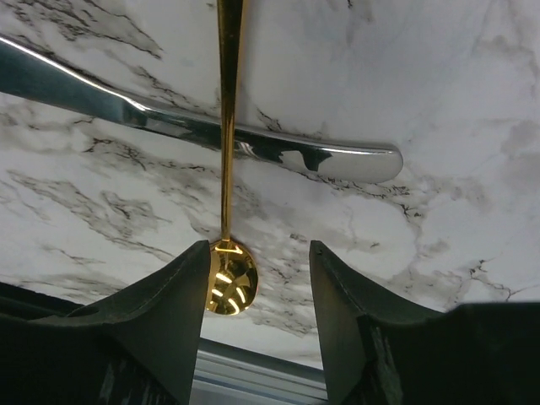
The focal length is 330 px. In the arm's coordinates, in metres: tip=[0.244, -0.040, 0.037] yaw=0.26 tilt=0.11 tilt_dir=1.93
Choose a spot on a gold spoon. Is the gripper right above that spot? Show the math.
Gold spoon: pixel (233, 282)
Where the gripper would land: (260, 208)
Error right in the image ~ -0.017 m
Error up in the image ~ -0.048 m
Image right, in the arm's axes = (cos(yaw), sin(yaw)) = (cos(0.26), sin(0.26)) = (0.966, 0.257)
Image up, in the arm's axes = (-sin(yaw), cos(yaw)) = (-0.257, 0.966)
Move = error right * image right + error up * image up = -0.017 * (0.966, 0.257) + (-0.048) * (-0.257, 0.966) = (-0.004, -0.051) m
Goal = tip + move = (0.244, -0.040) + (-0.004, -0.051) = (0.240, -0.091) m
Length of the move = sqrt((-0.004)**2 + (-0.051)**2) = 0.051 m
Lined up (within 0.02 m)? 0.051 >= 0.02, so no
